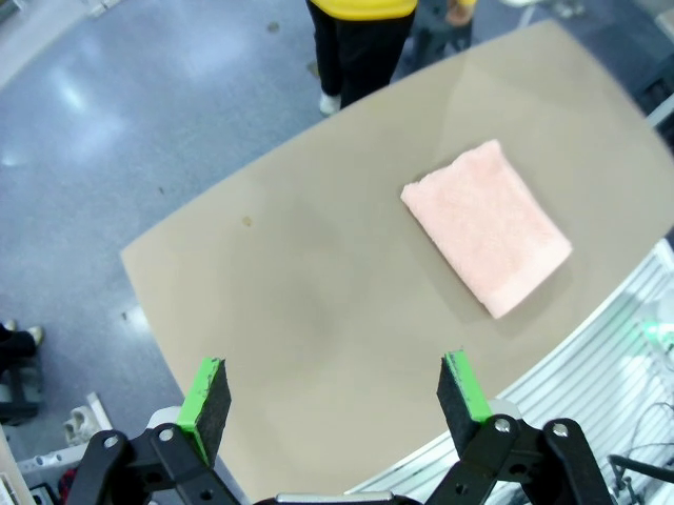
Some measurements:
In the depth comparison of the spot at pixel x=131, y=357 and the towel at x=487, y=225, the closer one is the towel at x=487, y=225.
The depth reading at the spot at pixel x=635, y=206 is sixty-four centimetres.
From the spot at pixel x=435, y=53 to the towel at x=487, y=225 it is one hundred sixteen centimetres.
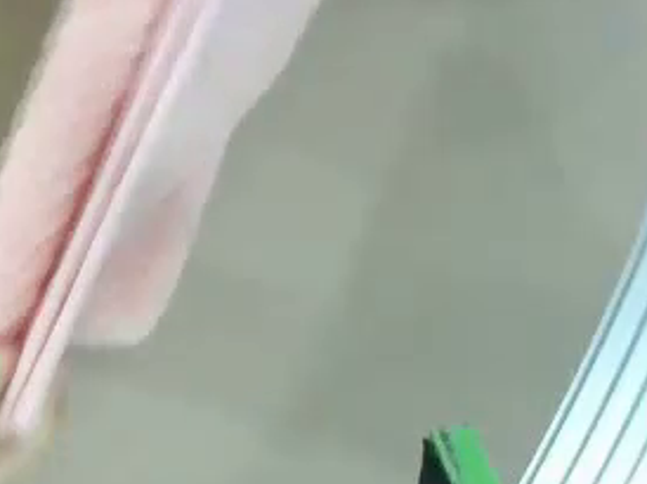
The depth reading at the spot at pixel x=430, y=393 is sixty-two centimetres.
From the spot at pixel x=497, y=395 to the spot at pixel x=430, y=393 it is five centimetres.
